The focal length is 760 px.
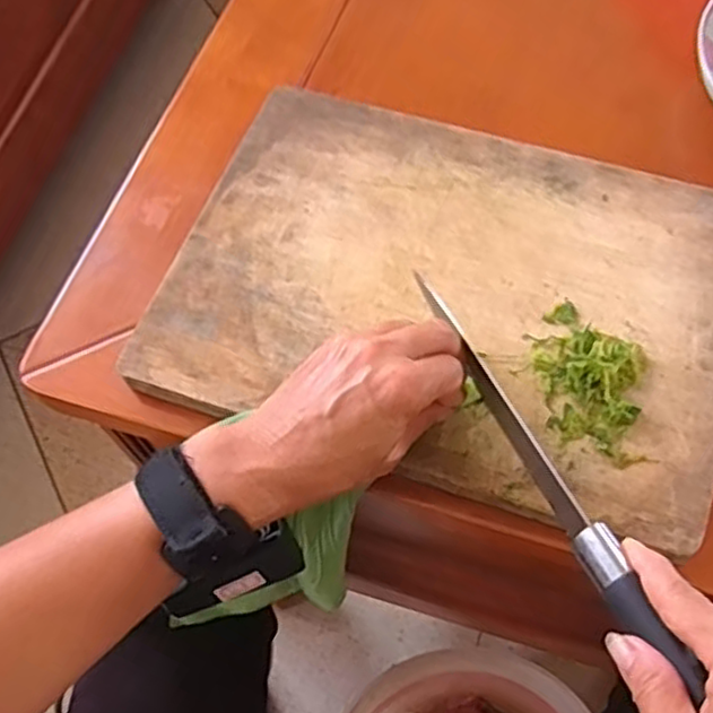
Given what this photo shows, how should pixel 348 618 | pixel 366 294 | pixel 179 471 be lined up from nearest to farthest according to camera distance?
1. pixel 179 471
2. pixel 366 294
3. pixel 348 618

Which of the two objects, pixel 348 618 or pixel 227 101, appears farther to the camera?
pixel 348 618

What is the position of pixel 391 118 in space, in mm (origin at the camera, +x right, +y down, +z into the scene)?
(25, -152, 542)

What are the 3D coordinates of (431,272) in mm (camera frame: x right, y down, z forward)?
(46, -46, 471)

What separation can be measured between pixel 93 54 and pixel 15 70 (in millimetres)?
182

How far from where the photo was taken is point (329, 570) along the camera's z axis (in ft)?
1.356

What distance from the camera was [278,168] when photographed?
523 millimetres

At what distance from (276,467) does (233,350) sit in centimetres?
13.1

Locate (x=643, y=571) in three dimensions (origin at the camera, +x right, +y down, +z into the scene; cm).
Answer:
(12.0, 8.9, 29.7)

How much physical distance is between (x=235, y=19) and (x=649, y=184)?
33.3 centimetres

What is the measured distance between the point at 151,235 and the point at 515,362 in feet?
0.837

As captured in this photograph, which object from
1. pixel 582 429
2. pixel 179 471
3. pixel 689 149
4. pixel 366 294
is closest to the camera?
pixel 179 471

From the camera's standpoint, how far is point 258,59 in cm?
60.5

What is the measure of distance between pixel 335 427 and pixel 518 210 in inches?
8.69

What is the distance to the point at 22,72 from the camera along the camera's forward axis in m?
1.096

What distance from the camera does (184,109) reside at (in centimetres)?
58.5

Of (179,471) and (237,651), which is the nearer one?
(179,471)

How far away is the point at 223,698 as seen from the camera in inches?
20.77

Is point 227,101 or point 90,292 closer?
point 90,292

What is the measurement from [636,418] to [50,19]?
103.1cm

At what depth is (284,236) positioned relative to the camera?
1.617 feet

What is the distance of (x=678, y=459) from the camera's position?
390 mm

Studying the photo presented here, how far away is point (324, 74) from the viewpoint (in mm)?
594
